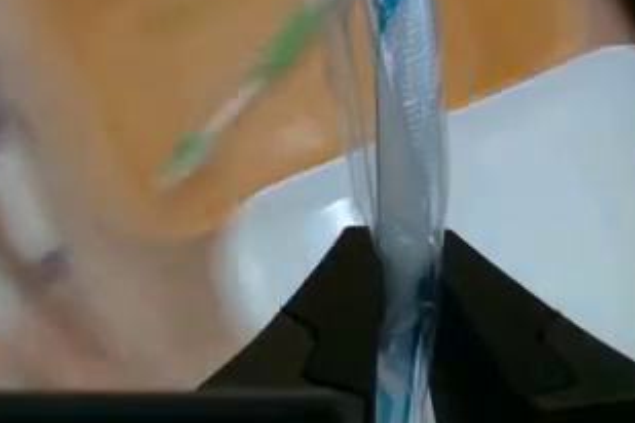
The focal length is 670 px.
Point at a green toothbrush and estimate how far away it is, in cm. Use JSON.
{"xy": [292, 37], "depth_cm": 33.0}
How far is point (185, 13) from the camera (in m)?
0.328
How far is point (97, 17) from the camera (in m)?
0.317
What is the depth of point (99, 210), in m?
0.304
